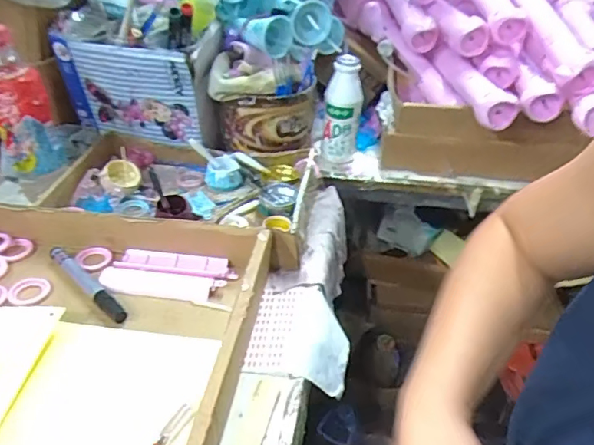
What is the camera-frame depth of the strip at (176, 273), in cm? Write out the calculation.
Edge pixels: (101, 270), (226, 283)
True span across the view ≈ 13.0 cm
Span in the image = √((226 - 101)² + (283 - 270)²) = 126 px
Focal length ≈ 510 px
Distance from the camera = focal length × true span / span in the image = 510 × 13.0 / 126 = 52.6 cm
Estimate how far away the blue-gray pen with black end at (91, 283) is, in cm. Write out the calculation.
Edge pixels: (53, 248), (124, 321)
True span across the view ≈ 10.1 cm
Span in the image = √((124 - 53)² + (321 - 248)²) = 102 px
Distance from the camera = focal length × true span / span in the image = 510 × 10.1 / 102 = 50.5 cm
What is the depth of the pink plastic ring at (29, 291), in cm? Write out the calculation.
Edge pixels: (7, 292), (51, 290)
True span across the view ≈ 4.3 cm
Span in the image = √((51 - 7)² + (292 - 290)²) = 44 px
Distance from the camera = focal length × true span / span in the image = 510 × 4.3 / 44 = 49.8 cm
